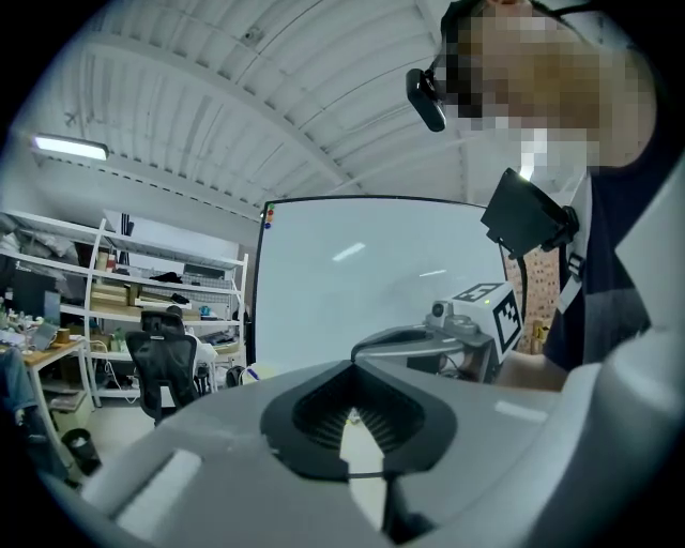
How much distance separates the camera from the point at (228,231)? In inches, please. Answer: 96.9 inches.
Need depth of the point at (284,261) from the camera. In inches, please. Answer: 24.7 inches.
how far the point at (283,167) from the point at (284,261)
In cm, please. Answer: 168.4 centimeters.
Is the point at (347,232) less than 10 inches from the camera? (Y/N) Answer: N.
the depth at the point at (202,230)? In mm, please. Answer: 2180 millimeters.
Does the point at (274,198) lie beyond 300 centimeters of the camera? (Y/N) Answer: N.
